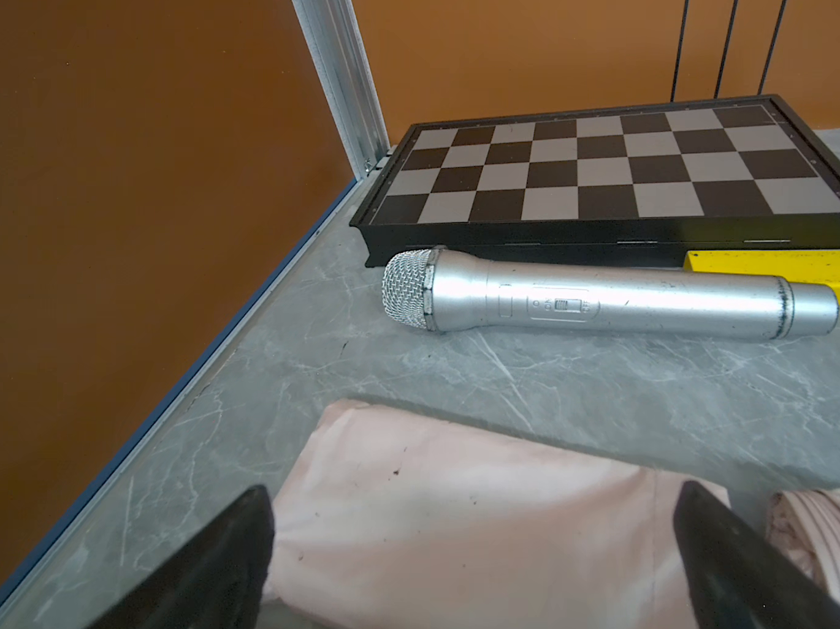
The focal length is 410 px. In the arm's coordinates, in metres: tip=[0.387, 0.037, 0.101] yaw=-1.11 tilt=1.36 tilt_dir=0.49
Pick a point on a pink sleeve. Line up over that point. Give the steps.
Pink sleeve: pixel (473, 523)
Where the gripper would land: (500, 599)
Error right in the image ≈ -0.010 m
Error up in the image ≈ 0.025 m
Image right, in the arm's axes = (cos(yaw), sin(yaw)) = (cos(-1.11), sin(-1.11)) = (0.445, -0.896)
Image up, in the arm's axes = (-sin(yaw), cos(yaw)) = (0.896, 0.445)
Move = error right × image right + error up × image up = -0.010 × (0.445, -0.896) + 0.025 × (0.896, 0.445) = (0.018, 0.020) m
New position = tip + move = (0.387, 0.037) + (0.018, 0.020) = (0.405, 0.057) m
Distance to move = √(0.018² + 0.020²) = 0.027 m
Already lined up (within 0.02 m)? 0.027 ≥ 0.02, so no
